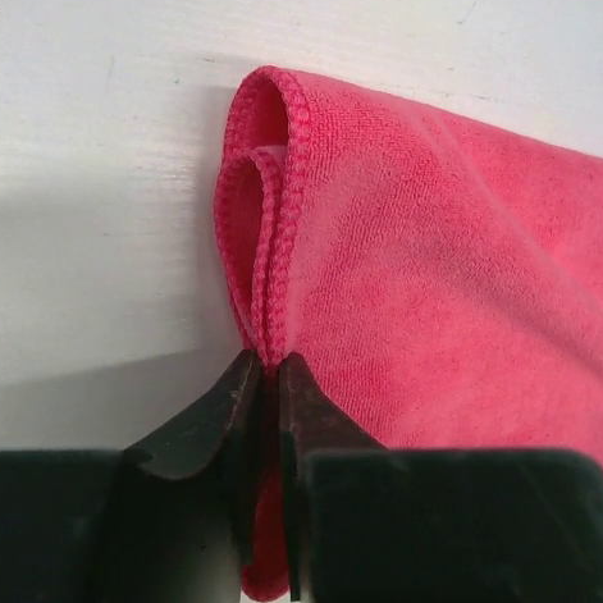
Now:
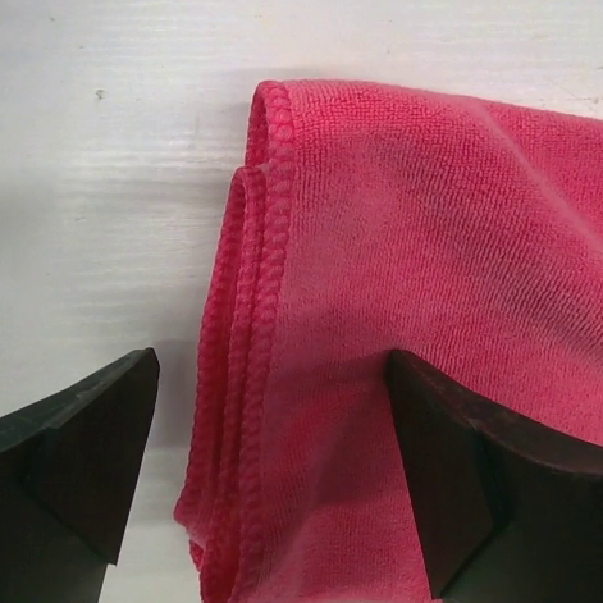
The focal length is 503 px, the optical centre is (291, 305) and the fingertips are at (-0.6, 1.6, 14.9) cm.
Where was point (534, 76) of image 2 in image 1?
[407, 67]
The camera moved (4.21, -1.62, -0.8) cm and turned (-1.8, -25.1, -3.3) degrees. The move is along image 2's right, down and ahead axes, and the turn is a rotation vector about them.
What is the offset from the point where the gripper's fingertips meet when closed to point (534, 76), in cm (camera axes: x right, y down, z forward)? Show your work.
Same point in image 1: (407, 67)
Lens distortion: small
Corrected for the turn = (407, 67) rotated by (1.8, 25.1, 3.3) degrees = (710, 1)
Shift in x = 710 − 534 = 176 px
Pixels from centre = 710 − 291 = 419 px
Depth = (focal length × move right − pixels from centre × move ahead) ÷ shift = (503 × 4.21 − 419 × (-0.8)) ÷ 176 = (2117.63 − (-335.2)) ÷ 176 = 2452.83 ÷ 176 = 13.9 cm
Right of the camera ≈ 6.9 cm
Down from the camera ≈ -6.5 cm
Offset = (right, down, depth) − fingertips = (6.9, -6.5, 13.9) − (-0.6, 1.6, 14.9) = (7.5, -8.1, -1.0) cm
Would the fingertips close on that exact spot? no
